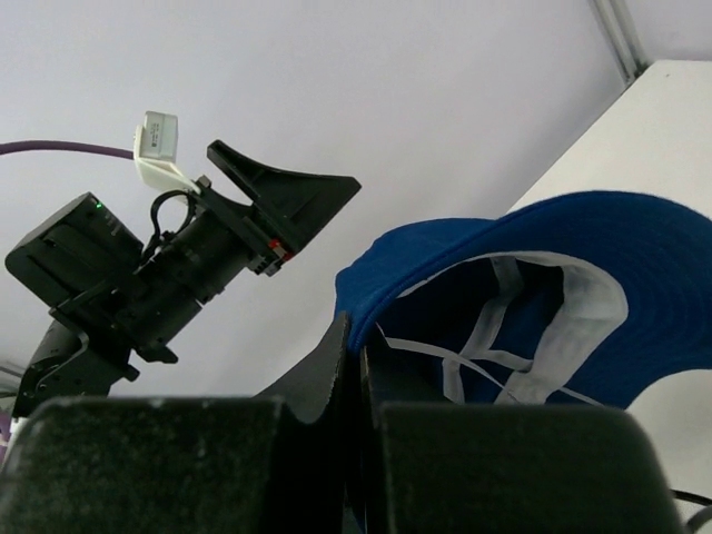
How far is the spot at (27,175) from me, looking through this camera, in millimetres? ~551 millimetres.
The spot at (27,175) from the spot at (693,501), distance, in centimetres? ~80.5 centimetres.
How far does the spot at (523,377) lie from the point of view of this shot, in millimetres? ~197 millimetres.
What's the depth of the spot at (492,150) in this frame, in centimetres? ~73.7 centimetres.
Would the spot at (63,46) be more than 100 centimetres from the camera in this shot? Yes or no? No.
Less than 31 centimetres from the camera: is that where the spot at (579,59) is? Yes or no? No.
